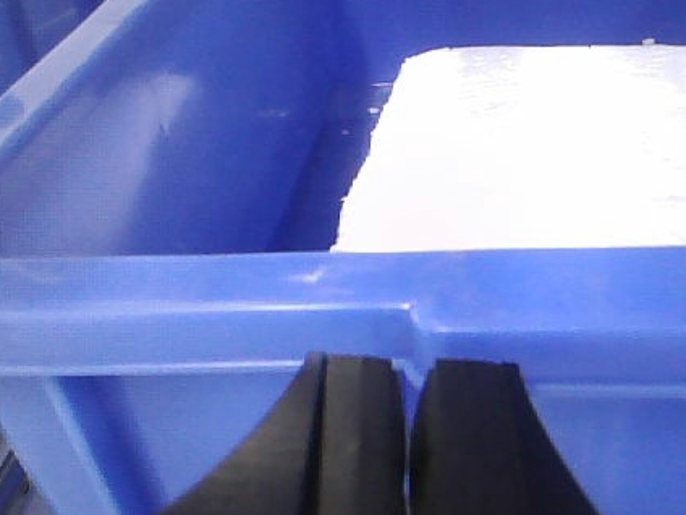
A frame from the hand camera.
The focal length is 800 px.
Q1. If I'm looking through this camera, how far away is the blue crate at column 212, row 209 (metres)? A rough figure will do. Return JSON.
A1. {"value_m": 0.35}

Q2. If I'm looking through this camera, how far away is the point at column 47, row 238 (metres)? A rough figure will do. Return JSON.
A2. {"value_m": 0.22}

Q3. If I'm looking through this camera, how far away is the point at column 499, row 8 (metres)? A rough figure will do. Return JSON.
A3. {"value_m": 0.56}

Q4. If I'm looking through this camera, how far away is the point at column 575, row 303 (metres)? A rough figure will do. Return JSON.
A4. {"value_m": 0.13}

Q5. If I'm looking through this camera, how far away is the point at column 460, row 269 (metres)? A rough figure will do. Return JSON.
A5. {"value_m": 0.15}

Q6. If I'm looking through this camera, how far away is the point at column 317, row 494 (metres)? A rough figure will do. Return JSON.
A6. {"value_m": 0.09}

